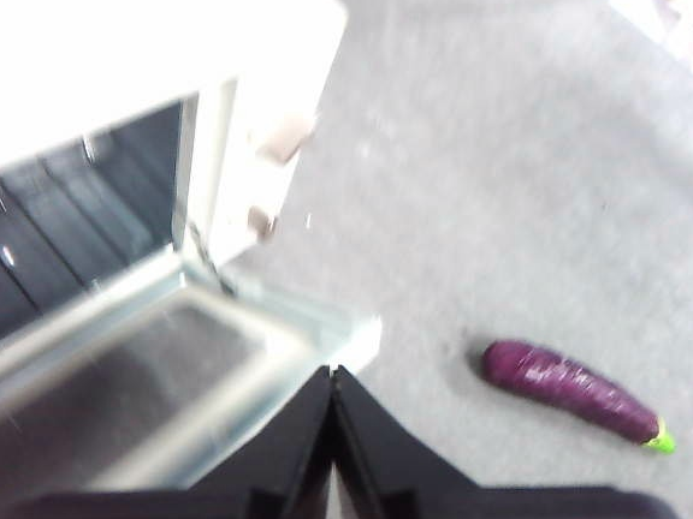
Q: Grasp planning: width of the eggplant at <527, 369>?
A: 1.4in
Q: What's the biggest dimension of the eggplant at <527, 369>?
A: 6.1in
